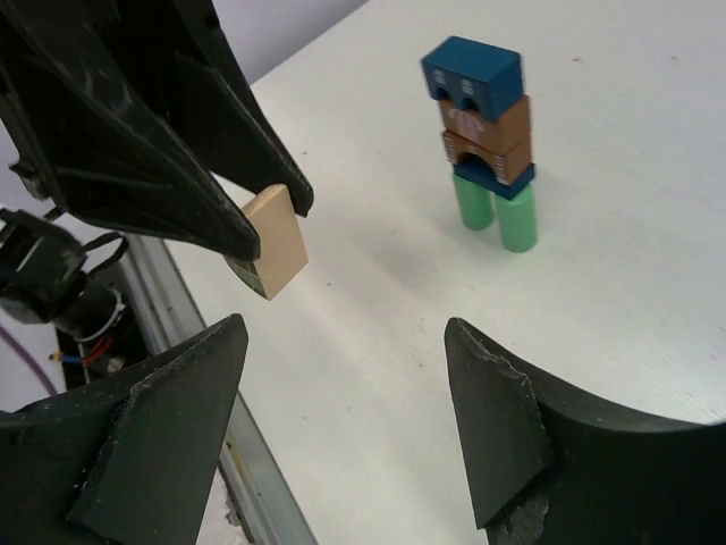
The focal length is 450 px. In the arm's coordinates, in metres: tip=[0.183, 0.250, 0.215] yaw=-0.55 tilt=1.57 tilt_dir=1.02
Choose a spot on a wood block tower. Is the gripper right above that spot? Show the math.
Wood block tower: at (486, 136)
Going straight down, the gripper lands at: (452, 481)
Error right in the image: about 0.068 m
Error up in the image: about 0.179 m
Image right, in the arm's axes = (cos(yaw), sin(yaw)) = (cos(-0.55), sin(-0.55)) = (0.853, -0.523)
Image up, in the arm's axes = (-sin(yaw), cos(yaw)) = (0.523, 0.853)
Move = error right * image right + error up * image up = 0.068 * (0.853, -0.523) + 0.179 * (0.523, 0.853) = (0.152, 0.117) m
Goal = tip + move = (0.183, 0.250) + (0.152, 0.117) = (0.335, 0.367) m
Distance to move = sqrt(0.152^2 + 0.117^2) = 0.192 m
Lined up (within 0.02 m)? 0.192 >= 0.02, so no
